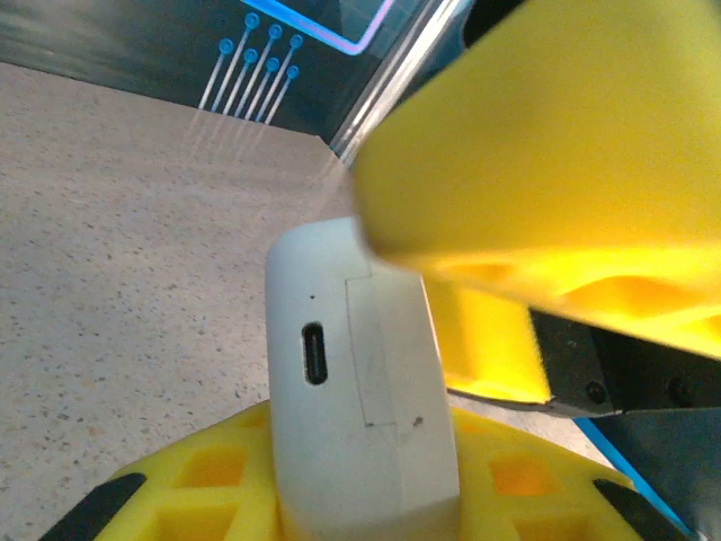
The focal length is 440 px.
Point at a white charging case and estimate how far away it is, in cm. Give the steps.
Location: (364, 444)
Edges: (270, 386), (441, 376)
Span in the image = √((441 - 270)² + (386 - 376)²) = 171 px
Real span ≈ 2.4 cm
Distance = focal length · real span / span in the image = 440 · 2.4 / 171 = 6.2 cm
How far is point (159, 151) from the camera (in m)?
0.441
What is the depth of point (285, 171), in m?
0.573
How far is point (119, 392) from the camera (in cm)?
24.7
